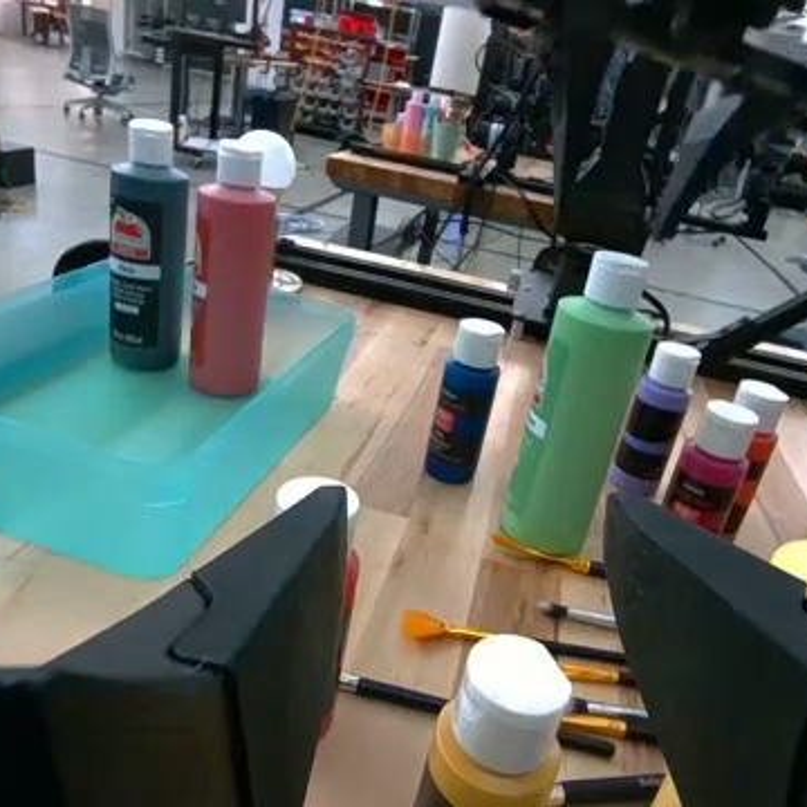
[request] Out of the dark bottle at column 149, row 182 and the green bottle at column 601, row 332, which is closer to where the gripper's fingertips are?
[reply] The green bottle
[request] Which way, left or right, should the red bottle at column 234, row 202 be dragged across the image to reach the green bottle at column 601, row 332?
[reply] Right
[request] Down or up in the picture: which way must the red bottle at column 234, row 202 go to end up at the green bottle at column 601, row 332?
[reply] Down
